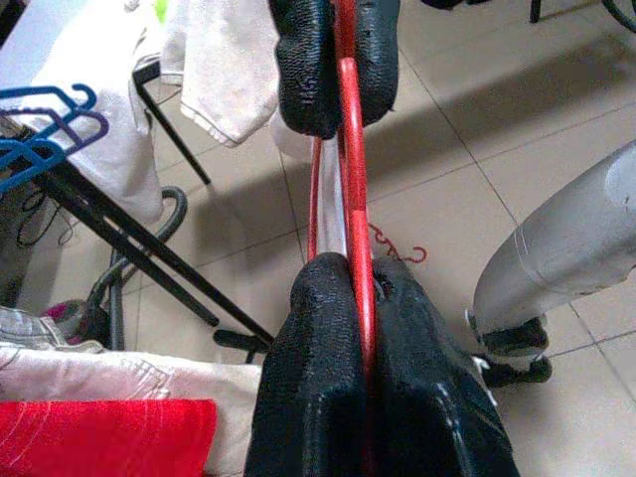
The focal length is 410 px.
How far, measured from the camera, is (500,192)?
3.358ft

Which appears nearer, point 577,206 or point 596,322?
point 577,206

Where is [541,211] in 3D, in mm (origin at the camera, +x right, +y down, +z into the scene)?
(218, -29, 401)

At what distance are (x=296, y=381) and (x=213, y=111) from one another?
0.501m

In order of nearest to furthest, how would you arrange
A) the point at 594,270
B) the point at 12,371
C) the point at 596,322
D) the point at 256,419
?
the point at 256,419 < the point at 12,371 < the point at 594,270 < the point at 596,322

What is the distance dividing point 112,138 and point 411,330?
0.569m

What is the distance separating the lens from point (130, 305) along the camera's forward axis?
1186 mm

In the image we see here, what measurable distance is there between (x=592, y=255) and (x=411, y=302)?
1.163 feet

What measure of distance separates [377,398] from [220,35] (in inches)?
20.84

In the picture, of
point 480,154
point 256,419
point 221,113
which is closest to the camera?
point 256,419

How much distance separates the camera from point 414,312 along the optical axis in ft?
0.228

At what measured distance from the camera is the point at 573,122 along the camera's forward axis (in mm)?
1059

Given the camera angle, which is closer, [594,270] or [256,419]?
[256,419]

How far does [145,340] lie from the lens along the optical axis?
1.111m

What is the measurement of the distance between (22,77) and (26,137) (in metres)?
0.261

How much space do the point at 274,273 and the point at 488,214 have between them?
578mm

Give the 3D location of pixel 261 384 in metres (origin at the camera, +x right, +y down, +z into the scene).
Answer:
(-0.010, 0.024, 0.066)

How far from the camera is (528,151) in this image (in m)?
1.059

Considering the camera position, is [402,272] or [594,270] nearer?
[402,272]

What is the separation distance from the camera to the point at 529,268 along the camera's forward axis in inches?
16.19

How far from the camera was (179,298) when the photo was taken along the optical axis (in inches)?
36.54

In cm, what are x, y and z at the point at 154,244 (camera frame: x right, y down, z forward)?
(-26.0, 0.7, 61.8)

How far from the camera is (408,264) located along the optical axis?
1.001 meters
